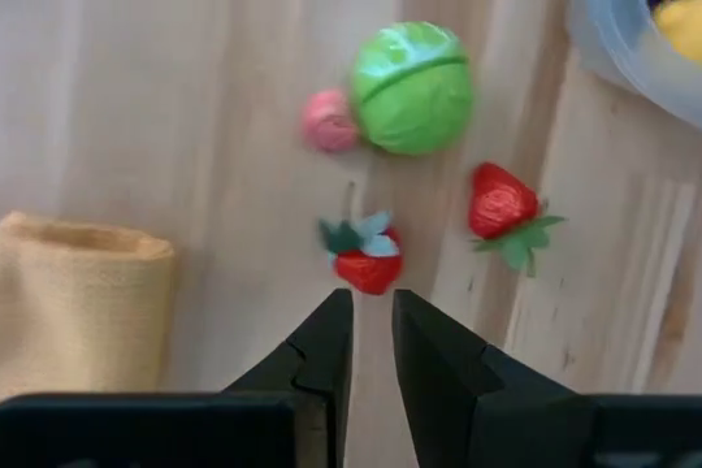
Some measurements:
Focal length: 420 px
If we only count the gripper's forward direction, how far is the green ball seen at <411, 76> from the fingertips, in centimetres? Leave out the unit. 6.8
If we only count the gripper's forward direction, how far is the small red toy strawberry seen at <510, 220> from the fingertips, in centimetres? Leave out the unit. 7.3
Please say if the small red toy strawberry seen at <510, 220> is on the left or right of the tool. right
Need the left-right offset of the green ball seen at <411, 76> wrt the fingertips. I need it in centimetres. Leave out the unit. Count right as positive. 1.5
